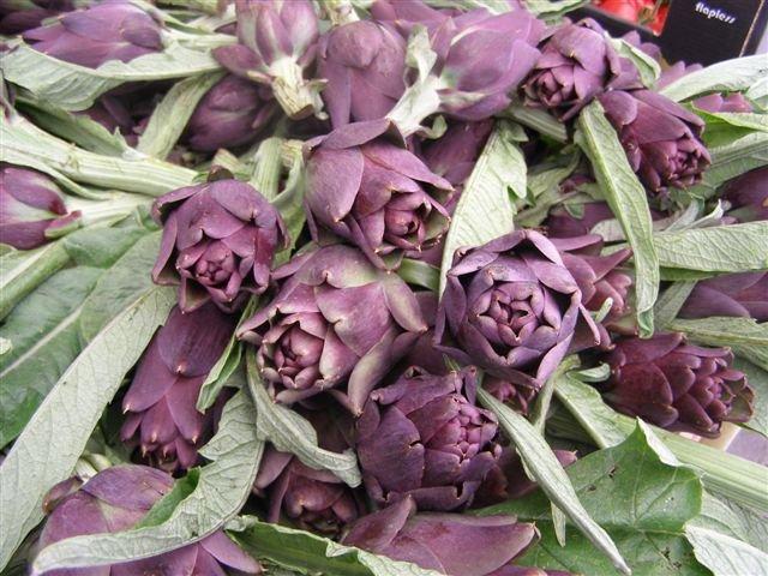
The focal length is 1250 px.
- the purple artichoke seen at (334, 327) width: 0.071 meters
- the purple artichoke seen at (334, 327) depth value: 0.525 meters
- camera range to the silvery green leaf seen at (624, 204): 0.596 meters
